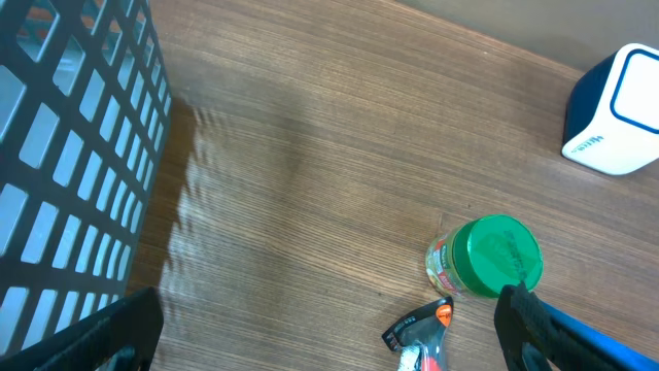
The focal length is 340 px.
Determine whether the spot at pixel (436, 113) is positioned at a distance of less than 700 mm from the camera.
Yes.
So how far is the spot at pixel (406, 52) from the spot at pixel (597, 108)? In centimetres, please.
22.9 cm.
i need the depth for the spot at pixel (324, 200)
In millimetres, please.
349 mm.
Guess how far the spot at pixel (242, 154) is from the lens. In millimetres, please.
354 mm.
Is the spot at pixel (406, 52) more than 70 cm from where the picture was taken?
No.
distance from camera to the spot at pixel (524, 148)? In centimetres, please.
41.1 cm.
